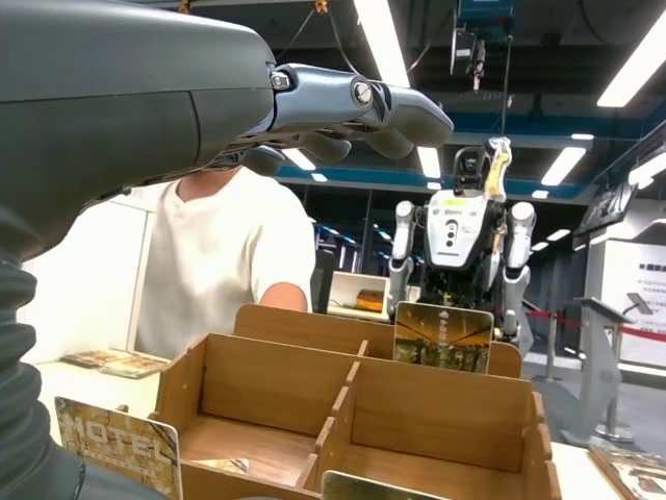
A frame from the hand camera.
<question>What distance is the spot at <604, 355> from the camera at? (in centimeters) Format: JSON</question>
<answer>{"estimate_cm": 332.4}</answer>
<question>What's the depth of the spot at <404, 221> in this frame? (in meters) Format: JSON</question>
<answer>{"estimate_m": 2.435}</answer>
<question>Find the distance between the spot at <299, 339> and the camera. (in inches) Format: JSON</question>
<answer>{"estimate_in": 11.5}</answer>
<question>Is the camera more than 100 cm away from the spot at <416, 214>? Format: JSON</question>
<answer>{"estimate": true}</answer>
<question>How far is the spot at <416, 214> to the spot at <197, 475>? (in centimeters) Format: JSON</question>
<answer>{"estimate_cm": 232.2}</answer>
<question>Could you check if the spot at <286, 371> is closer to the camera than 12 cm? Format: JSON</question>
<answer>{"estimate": false}</answer>
